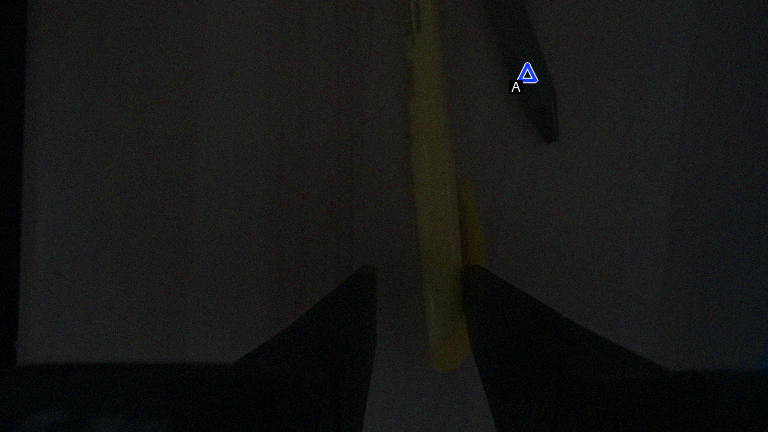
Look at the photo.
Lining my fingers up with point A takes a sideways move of 2.8 centimetres to the right.
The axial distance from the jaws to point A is 1.2 centimetres.
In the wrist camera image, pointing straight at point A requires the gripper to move up.
